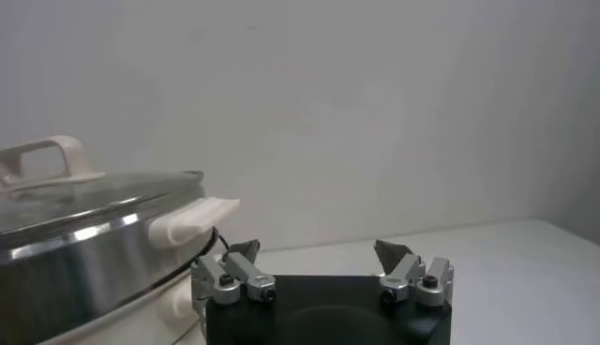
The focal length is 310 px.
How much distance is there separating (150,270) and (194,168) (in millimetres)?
463

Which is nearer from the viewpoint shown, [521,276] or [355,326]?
[355,326]

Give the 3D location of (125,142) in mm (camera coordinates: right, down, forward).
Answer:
(-400, -71, 683)

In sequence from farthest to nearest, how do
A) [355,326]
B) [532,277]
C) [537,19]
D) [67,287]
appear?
[537,19] > [532,277] > [67,287] > [355,326]

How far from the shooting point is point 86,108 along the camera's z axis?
2.250ft

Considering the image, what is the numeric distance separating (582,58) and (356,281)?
0.655 m

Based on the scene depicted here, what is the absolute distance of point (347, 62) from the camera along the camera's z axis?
59.0 cm

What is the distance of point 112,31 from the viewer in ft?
2.112

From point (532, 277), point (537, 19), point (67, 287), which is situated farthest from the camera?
point (537, 19)

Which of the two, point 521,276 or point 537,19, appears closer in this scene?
point 521,276

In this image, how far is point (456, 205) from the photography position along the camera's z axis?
24.18 inches

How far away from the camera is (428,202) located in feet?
2.031

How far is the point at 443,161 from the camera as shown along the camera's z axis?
23.65 inches

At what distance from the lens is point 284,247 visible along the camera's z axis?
0.674m

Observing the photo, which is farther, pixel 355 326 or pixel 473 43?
pixel 473 43

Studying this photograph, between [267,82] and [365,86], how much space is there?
0.193 m

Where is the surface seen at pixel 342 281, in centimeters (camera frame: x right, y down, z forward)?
(2.0, 5.6, 15.9)

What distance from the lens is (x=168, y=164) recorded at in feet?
2.216

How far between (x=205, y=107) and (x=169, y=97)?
0.085 meters

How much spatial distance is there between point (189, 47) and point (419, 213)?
1.901 ft

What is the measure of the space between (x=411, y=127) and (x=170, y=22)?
529 mm

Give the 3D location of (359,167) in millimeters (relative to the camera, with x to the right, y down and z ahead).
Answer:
(113, -13, 621)

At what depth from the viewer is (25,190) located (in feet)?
0.916
